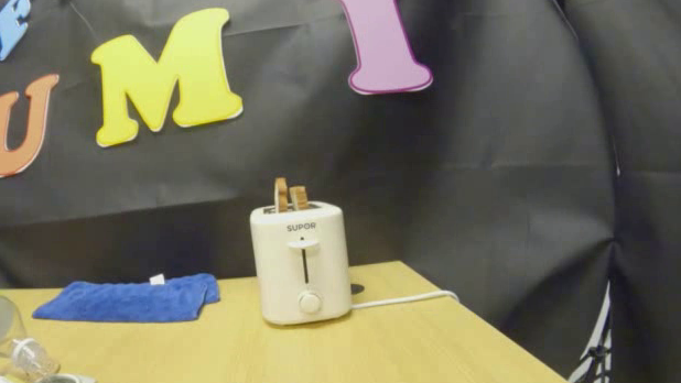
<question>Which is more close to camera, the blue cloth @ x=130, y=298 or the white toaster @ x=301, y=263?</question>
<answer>the white toaster</answer>
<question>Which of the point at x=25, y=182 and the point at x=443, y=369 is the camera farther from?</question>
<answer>the point at x=25, y=182</answer>
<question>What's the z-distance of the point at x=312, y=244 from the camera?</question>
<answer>42.0 cm</answer>
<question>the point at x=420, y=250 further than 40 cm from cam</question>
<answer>yes</answer>
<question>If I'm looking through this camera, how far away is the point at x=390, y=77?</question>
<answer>61.5 cm</answer>
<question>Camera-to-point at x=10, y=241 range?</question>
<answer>61.4 cm</answer>
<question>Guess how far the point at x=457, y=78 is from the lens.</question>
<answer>63.0 cm</answer>
